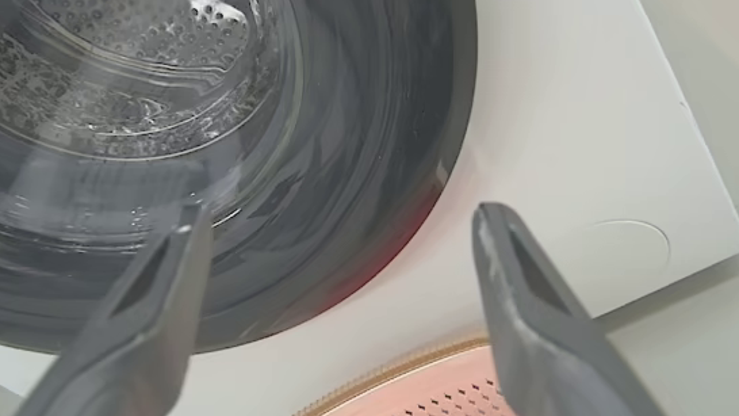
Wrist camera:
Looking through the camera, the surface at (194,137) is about nineteen inches away.
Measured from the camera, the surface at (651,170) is nineteen inches away.
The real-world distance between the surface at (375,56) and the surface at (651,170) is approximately nine inches.
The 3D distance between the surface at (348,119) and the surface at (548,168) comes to six inches.
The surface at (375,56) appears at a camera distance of fifteen inches.
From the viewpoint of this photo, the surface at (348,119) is seventeen inches away.
